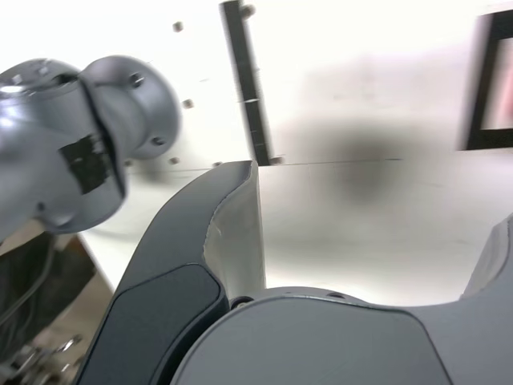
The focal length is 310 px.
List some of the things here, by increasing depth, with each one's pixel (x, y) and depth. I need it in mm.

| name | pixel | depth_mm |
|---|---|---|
| black square frame | [499, 25] | 220 |
| black strip | [93, 99] | 227 |
| black strip | [242, 60] | 269 |

